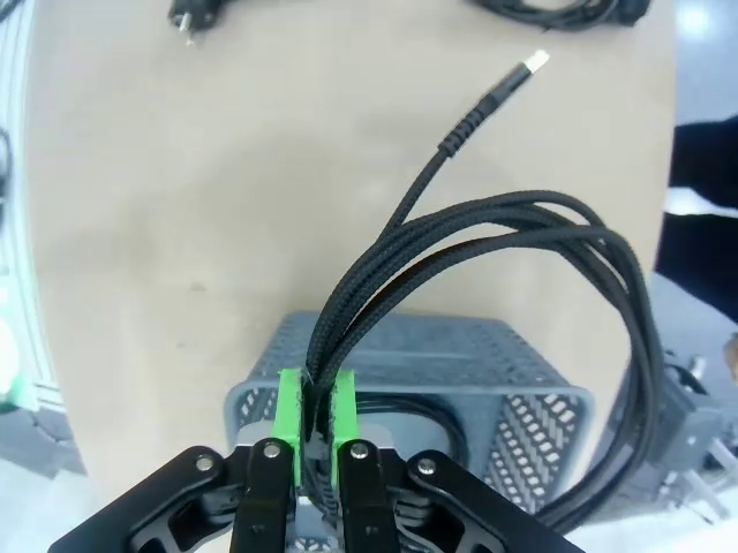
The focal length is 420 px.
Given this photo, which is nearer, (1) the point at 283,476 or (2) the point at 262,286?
(1) the point at 283,476

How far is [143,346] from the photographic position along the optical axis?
13.54 inches

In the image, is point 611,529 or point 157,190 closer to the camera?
point 157,190

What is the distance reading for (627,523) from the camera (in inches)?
61.16

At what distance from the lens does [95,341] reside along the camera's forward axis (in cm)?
34.2

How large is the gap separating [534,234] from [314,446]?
0.108m

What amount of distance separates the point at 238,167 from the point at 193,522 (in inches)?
10.43

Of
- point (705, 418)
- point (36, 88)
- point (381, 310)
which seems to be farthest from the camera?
point (705, 418)

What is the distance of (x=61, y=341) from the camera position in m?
0.342

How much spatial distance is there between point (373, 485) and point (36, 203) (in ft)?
1.291

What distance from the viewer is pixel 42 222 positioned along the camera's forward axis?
304 millimetres

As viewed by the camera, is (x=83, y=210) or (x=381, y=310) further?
(x=83, y=210)

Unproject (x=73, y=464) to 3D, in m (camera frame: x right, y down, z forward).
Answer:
(-1.376, 0.831, 1.475)

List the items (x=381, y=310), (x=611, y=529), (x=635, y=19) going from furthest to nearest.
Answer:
1. (x=611, y=529)
2. (x=635, y=19)
3. (x=381, y=310)

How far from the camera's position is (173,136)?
0.947 ft

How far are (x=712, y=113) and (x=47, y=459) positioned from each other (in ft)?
10.467

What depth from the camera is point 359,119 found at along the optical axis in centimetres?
29.1

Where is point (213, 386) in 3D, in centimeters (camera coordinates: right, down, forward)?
(-14.2, 9.1, 35.8)

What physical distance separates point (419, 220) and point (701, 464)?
94.89 inches

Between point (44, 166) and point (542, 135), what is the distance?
43.1cm

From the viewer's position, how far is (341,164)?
301mm

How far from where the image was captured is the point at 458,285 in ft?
1.092

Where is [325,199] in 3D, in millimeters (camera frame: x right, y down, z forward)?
(-33, -65, 309)
